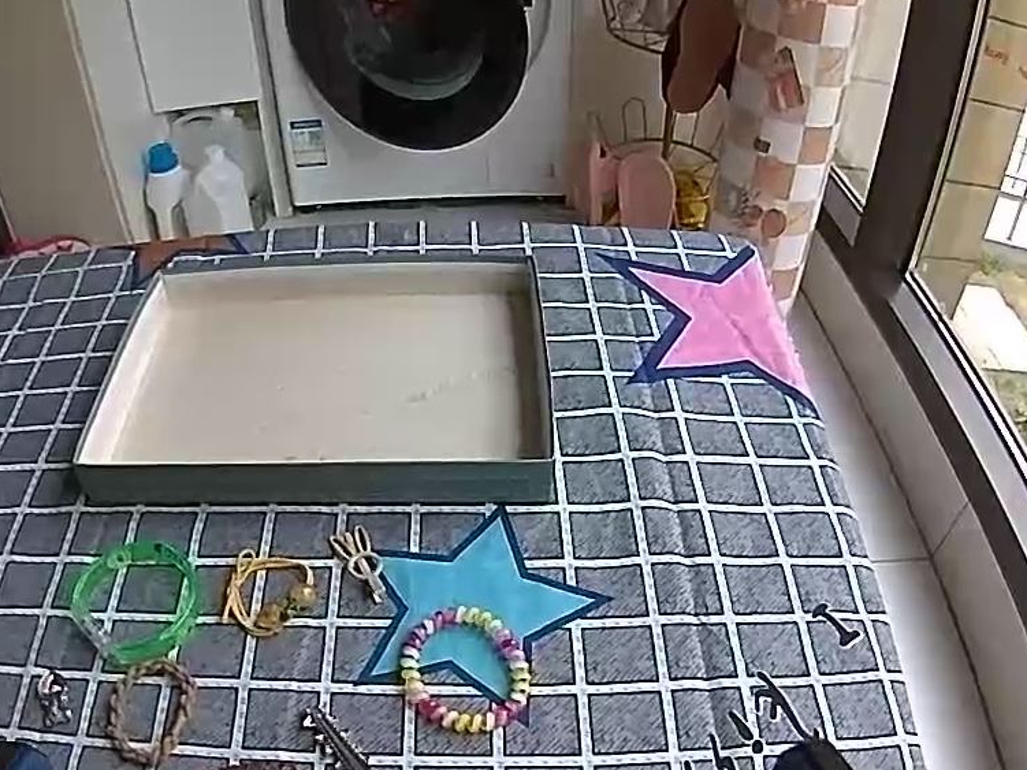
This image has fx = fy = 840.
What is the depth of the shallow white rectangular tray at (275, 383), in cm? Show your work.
Real size ≈ 30.4 cm
Opposite edges: (105, 383), (548, 378)
Size in pixels = sqrt((548 - 105)^2 + (383 - 378)^2) = 443 px
Distance = focal length * real size / size in pixels = 840 * 30.4 / 443 = 57.6 cm
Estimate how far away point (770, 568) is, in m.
0.447
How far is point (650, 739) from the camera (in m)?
0.389
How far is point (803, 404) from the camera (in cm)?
53.3
